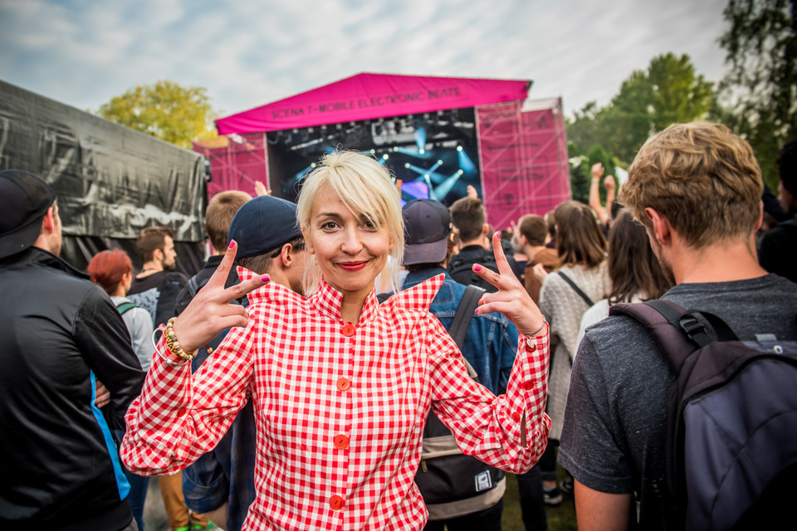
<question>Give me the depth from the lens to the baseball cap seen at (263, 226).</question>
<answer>144.5 centimetres</answer>
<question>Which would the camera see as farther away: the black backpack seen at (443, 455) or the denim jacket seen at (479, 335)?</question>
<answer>The denim jacket</answer>
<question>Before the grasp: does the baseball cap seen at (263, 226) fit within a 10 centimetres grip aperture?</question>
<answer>No</answer>
